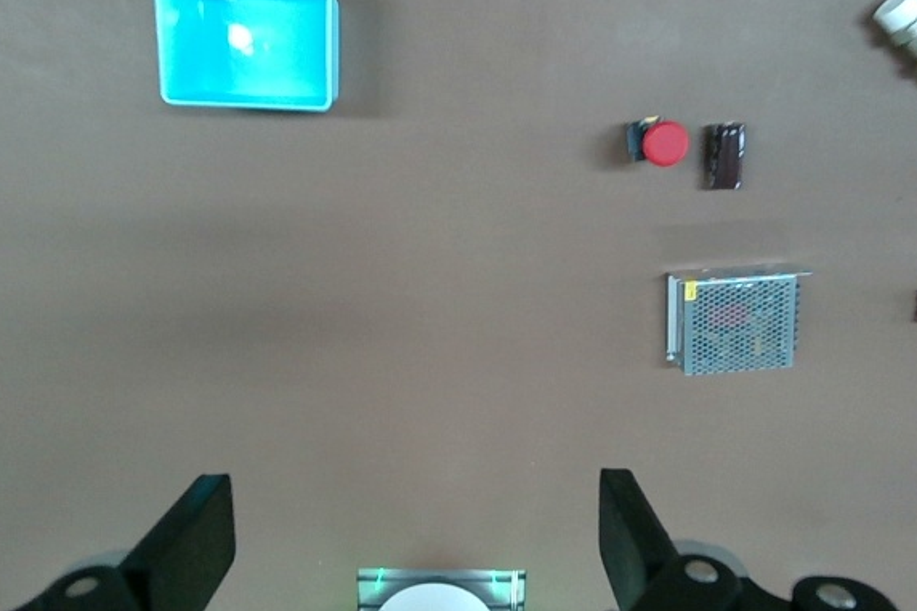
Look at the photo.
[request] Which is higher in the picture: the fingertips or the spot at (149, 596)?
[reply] In the picture, the fingertips appear higher than the spot at (149, 596).
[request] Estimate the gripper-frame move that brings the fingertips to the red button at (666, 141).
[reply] 18.5 centimetres to the right, 12.2 centimetres up and 37.3 centimetres forward in the gripper frame.
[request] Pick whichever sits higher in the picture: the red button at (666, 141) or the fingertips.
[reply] In the picture, the red button at (666, 141) appears higher than the fingertips.
